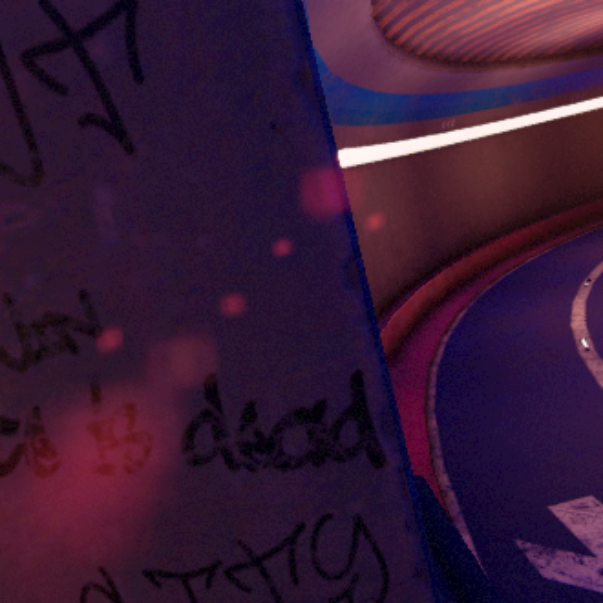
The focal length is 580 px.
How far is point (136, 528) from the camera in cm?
222

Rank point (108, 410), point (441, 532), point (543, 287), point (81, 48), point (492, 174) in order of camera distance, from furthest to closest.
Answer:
point (492, 174) → point (543, 287) → point (441, 532) → point (108, 410) → point (81, 48)

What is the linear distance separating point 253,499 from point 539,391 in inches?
670

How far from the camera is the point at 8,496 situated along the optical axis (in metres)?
2.15

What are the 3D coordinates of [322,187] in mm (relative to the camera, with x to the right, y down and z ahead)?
(67, -411, 2070)

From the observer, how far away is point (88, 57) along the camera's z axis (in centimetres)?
192

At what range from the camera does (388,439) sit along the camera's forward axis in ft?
7.38

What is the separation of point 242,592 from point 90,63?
203 cm

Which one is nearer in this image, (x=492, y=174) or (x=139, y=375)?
(x=139, y=375)

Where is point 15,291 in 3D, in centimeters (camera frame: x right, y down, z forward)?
(-103, -4, 203)

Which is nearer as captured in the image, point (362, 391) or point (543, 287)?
point (362, 391)

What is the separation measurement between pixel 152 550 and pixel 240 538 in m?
0.34

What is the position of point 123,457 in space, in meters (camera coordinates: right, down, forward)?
(-0.67, 0.58, 2.17)

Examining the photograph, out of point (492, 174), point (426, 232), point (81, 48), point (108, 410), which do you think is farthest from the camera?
point (492, 174)

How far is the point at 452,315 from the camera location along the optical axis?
27409mm

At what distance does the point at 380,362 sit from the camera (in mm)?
2205

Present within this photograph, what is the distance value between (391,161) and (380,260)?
5.81m

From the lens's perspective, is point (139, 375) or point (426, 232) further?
point (426, 232)

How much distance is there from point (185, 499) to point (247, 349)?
2.04ft

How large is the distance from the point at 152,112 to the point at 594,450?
571 inches

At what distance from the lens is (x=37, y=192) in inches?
78.0

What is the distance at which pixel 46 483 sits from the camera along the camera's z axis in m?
2.16

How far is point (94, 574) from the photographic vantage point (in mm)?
2234
